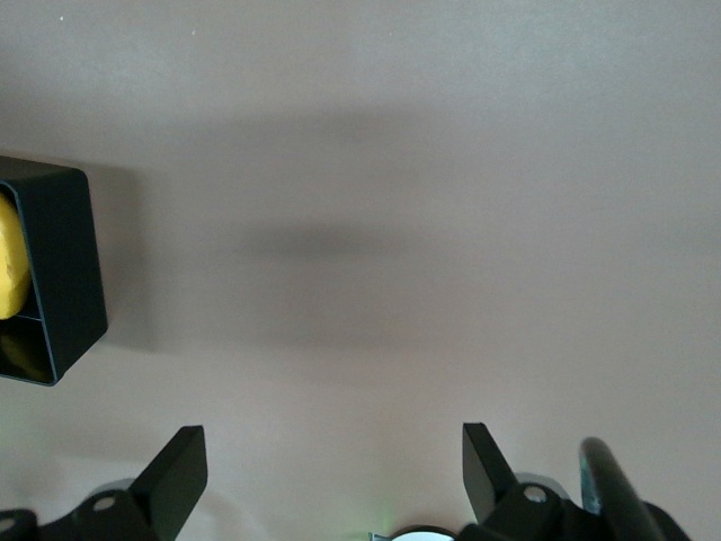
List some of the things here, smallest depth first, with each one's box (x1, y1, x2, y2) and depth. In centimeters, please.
- black box: [0, 157, 108, 385], 48.6 cm
- yellow banana: [0, 194, 30, 319], 48.7 cm

